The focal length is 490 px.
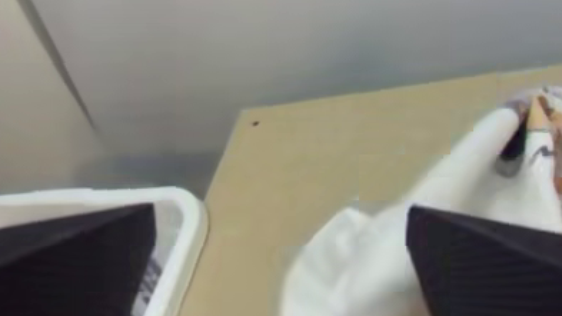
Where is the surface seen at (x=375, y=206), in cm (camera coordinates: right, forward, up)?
(7.2, 37.3, -3.8)

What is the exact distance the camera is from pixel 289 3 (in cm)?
58.1

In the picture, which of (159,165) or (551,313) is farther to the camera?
(159,165)

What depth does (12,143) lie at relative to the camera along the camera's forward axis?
3.167 ft

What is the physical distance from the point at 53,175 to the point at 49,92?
0.254 meters

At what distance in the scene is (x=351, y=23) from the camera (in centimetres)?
57.9

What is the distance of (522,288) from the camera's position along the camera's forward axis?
2.64 inches

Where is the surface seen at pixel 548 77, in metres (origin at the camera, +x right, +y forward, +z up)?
(0.246, 0.402, 0.067)

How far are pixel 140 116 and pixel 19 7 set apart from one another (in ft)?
0.898

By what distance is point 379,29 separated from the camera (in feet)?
1.889

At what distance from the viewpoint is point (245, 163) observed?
46.5 centimetres

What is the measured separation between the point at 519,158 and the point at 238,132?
0.317 meters

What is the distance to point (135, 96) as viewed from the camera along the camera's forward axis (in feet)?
2.484

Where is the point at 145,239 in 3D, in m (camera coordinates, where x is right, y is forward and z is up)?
(-0.030, 0.107, -0.019)

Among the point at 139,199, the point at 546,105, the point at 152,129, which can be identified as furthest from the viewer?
the point at 152,129

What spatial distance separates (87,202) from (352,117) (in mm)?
285

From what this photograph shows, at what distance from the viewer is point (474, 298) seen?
0.268 feet

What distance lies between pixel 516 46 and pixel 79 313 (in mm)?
588

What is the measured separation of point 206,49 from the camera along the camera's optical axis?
660mm

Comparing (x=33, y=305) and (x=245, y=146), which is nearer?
(x=33, y=305)

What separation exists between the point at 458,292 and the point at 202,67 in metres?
0.632

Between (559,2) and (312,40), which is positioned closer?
(559,2)

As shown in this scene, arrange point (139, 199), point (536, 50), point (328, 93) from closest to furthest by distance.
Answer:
point (139, 199) → point (536, 50) → point (328, 93)
